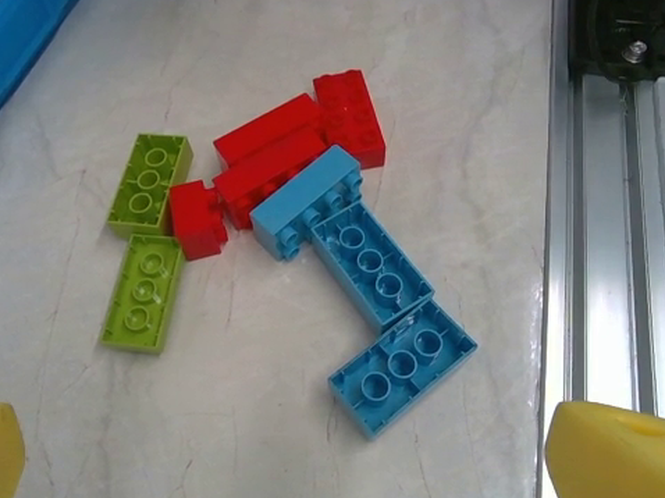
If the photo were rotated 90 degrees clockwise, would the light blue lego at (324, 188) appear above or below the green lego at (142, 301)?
below

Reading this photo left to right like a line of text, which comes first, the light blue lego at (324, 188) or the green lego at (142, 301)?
the green lego

